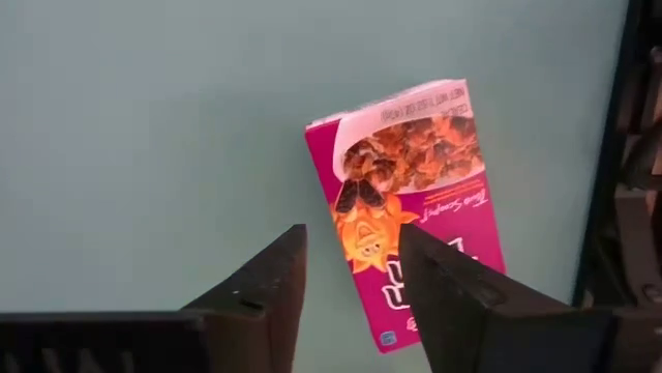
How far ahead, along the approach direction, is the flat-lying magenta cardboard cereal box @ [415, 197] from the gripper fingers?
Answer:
Around 1.7 inches
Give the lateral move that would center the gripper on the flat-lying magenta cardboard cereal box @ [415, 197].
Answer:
Right by 1.1 inches
